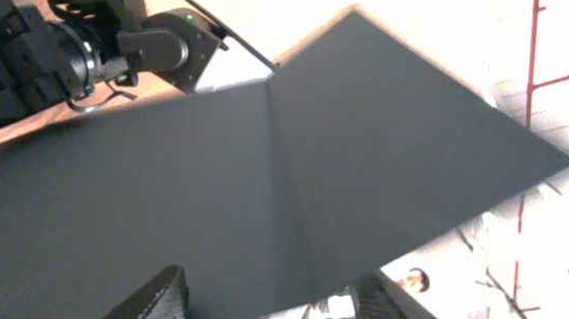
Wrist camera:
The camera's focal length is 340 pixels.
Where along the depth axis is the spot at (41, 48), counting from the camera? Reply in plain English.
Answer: 220 mm from the camera.
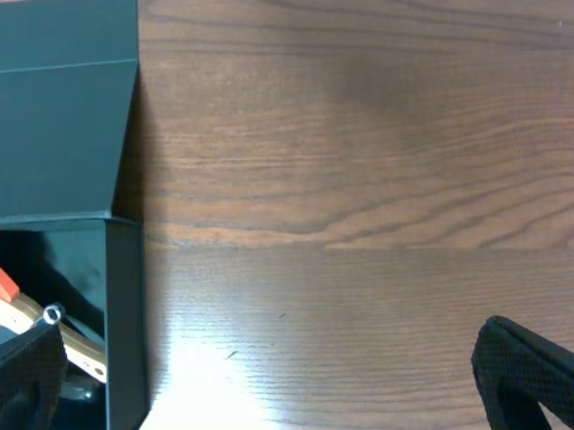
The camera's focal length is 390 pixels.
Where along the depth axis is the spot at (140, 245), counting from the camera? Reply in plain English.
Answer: 353 mm from the camera.
